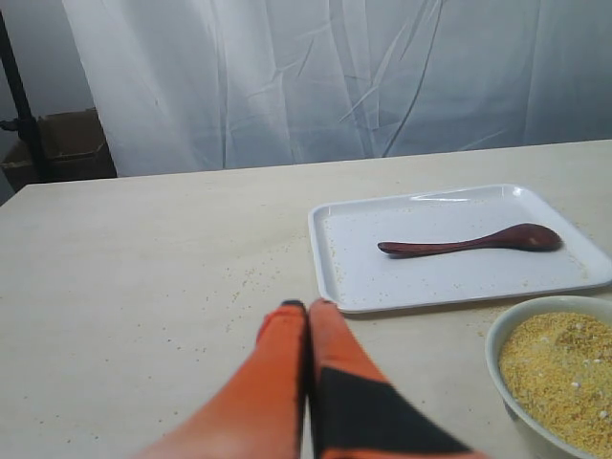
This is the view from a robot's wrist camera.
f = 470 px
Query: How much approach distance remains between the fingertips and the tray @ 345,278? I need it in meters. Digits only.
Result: 0.312
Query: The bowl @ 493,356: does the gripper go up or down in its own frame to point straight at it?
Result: down
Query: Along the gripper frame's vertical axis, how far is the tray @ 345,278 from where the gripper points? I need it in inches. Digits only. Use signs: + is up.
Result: -6.2
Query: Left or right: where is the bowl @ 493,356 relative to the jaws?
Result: right
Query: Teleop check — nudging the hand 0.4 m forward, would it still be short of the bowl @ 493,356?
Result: no
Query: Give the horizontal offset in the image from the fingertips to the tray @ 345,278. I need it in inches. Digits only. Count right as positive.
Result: 1.6
